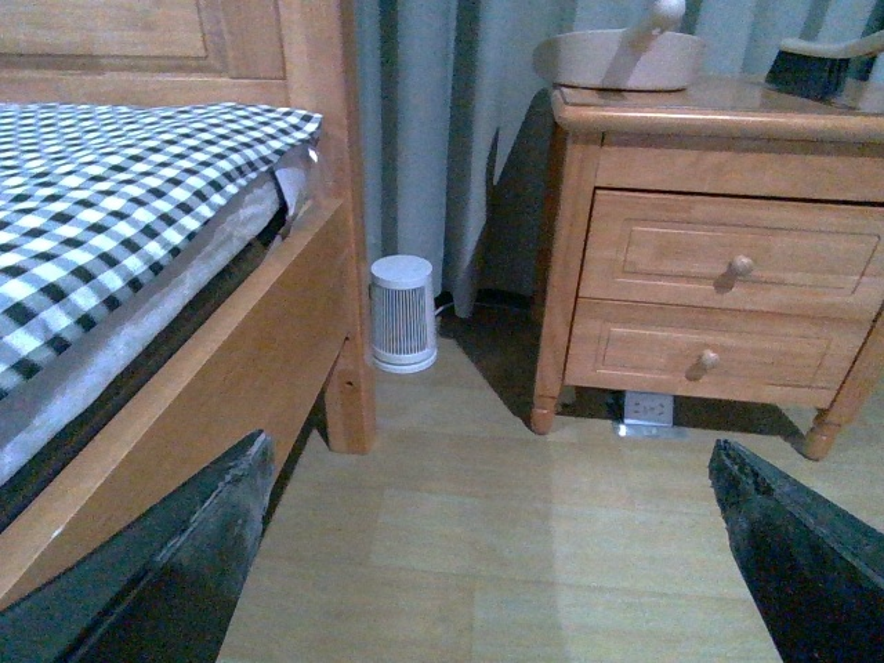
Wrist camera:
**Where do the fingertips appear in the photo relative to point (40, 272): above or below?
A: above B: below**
B

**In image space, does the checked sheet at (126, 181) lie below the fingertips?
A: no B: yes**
A

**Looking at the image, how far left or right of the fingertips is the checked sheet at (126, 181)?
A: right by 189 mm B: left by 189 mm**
B

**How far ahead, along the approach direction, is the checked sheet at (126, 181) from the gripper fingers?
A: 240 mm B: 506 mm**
A

